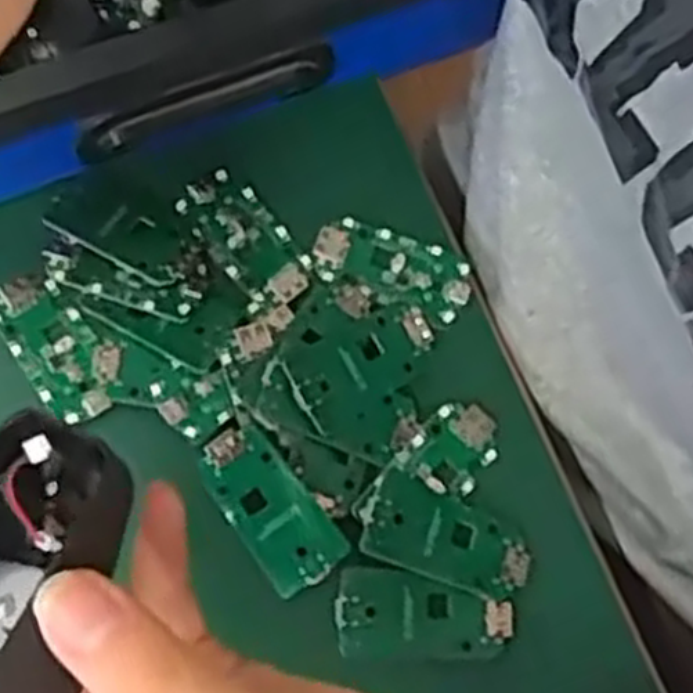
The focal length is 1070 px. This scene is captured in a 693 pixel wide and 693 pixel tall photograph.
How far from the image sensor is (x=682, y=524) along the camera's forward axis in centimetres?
46.3

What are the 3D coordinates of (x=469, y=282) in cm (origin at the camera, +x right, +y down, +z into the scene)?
(5.0, -2.6, 43.9)

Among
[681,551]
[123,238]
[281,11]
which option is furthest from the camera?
[681,551]

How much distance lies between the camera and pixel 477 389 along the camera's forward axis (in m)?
0.43

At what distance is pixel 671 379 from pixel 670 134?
0.14 metres

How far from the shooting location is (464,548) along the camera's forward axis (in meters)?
0.41

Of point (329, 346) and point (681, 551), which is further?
point (681, 551)

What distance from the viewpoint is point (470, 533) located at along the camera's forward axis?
0.41 meters

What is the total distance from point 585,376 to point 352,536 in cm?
11.9

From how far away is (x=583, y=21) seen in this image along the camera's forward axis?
304 millimetres

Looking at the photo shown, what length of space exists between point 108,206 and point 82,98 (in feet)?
0.22

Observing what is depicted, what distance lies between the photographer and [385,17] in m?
0.41

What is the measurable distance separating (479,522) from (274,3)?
0.21m

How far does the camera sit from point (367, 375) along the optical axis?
41.2cm

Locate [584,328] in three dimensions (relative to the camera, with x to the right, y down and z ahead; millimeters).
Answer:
(95, -7, 436)

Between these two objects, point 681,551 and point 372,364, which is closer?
point 372,364

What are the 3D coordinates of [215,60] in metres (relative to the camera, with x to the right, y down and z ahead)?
(-0.048, -0.105, 0.386)

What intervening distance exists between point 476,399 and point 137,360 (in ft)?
0.44

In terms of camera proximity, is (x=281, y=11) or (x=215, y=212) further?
(x=215, y=212)

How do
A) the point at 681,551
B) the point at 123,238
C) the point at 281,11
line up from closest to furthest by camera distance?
the point at 281,11, the point at 123,238, the point at 681,551

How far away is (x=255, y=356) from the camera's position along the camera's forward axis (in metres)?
0.41

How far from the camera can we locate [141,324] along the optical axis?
1.350ft

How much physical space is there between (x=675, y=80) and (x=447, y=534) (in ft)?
0.63
